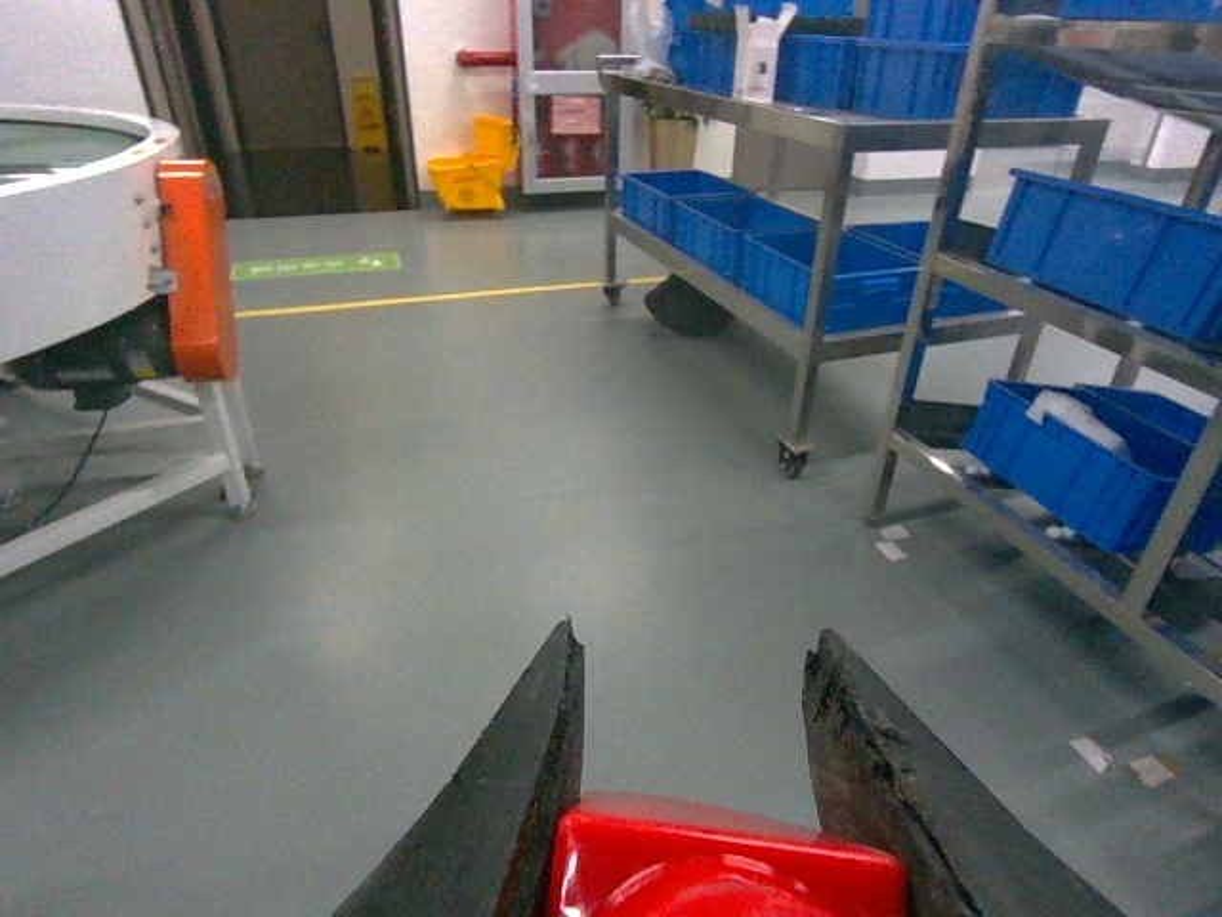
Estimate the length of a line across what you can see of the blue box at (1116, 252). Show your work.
Real size: about 18.0 cm
Edge pixels: (1101, 307), (1132, 195)
Size in pixels = sqrt((1132 - 1101)^2 + (307 - 195)^2) = 116 px
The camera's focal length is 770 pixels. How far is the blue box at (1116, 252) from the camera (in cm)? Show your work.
Distance = focal length * real size / size in pixels = 770 * 18.0 / 116 = 119.5 cm
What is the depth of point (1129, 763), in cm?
134.8
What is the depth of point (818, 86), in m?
2.115
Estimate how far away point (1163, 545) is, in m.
1.196
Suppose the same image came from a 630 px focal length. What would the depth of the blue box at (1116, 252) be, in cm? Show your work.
Distance = focal length * real size / size in pixels = 630 * 18.0 / 116 = 97.8 cm
